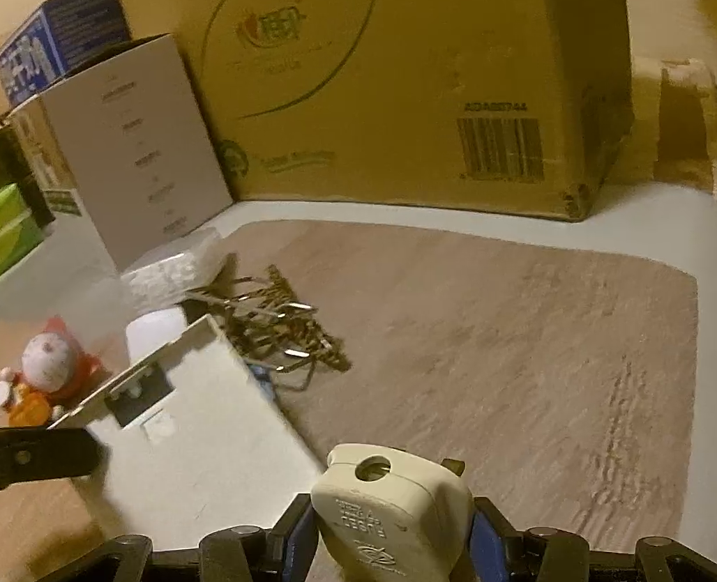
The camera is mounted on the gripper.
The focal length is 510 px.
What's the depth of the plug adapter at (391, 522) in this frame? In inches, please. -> 4.5 inches
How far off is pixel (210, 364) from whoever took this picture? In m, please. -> 0.215 meters
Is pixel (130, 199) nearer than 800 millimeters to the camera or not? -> yes
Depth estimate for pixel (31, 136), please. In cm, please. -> 37.7 centimeters
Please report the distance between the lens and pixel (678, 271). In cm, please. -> 24.9 centimeters
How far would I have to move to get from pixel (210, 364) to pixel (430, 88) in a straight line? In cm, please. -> 21.8 centimeters
